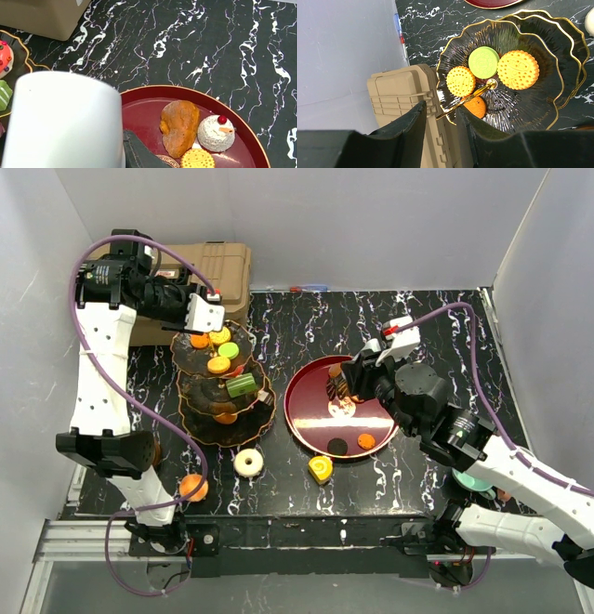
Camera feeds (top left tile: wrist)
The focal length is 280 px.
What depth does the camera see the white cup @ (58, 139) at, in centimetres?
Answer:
Roughly 7.6 cm
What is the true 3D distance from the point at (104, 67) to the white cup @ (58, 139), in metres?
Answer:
Roughly 0.479 m
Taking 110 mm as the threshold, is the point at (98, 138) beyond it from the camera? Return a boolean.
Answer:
False
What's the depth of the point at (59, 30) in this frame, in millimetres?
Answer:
Roughly 551 mm
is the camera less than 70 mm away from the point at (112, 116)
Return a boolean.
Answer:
False
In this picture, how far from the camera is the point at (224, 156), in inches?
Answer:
Roughly 17.3 in
